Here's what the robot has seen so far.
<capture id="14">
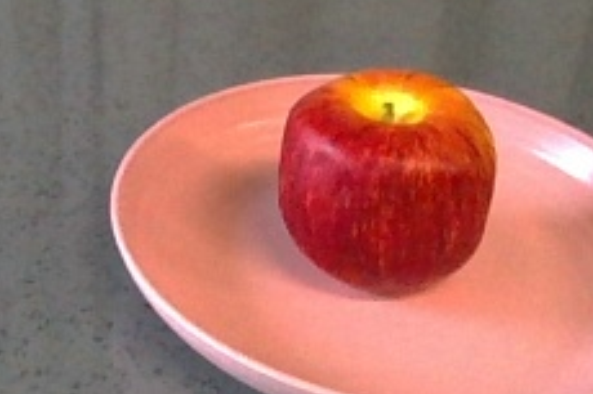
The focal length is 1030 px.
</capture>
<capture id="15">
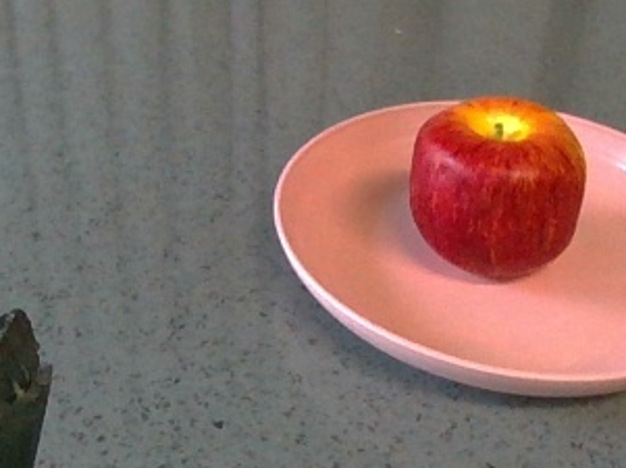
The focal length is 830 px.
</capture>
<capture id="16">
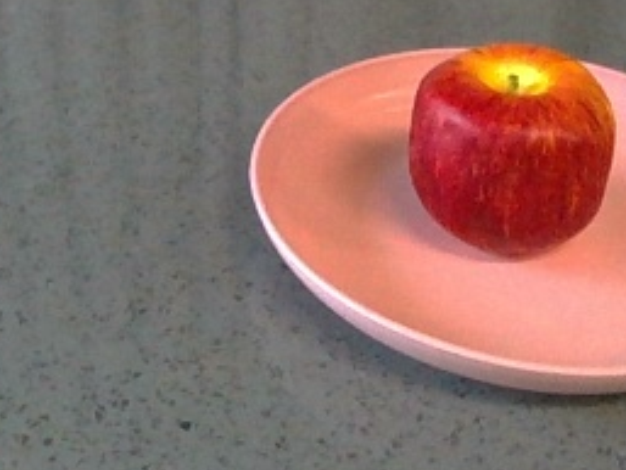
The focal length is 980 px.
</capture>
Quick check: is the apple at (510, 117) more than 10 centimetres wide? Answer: no
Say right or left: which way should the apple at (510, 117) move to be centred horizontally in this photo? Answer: left
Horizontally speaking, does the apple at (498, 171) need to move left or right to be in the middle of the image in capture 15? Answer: left
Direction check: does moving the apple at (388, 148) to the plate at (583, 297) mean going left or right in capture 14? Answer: right
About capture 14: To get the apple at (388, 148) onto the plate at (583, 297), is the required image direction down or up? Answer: down
